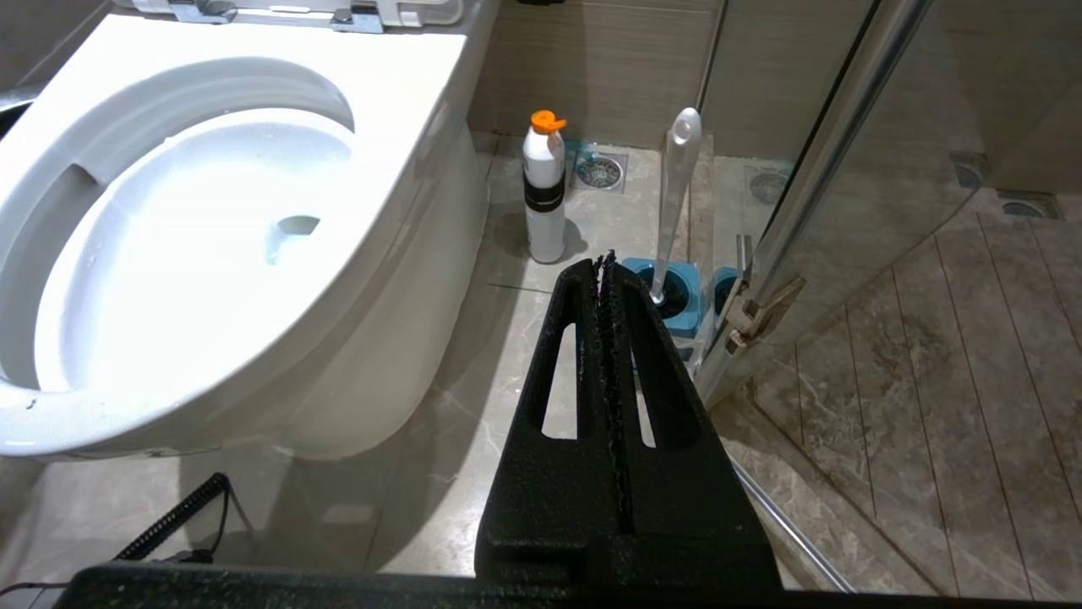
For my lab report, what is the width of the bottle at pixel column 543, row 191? about 6.1 cm
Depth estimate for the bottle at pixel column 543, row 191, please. about 77.1 cm
